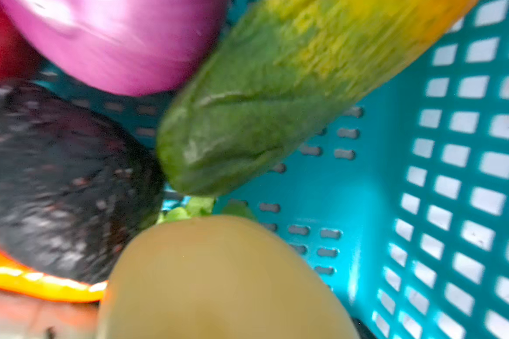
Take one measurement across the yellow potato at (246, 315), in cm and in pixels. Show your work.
Actual size ≈ 6.0 cm
Endpoints: (99, 315), (347, 315)
Size in the image = 347 - 99 = 248 px
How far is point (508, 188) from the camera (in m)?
0.087
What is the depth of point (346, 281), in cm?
14.7
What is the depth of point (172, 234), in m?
0.074
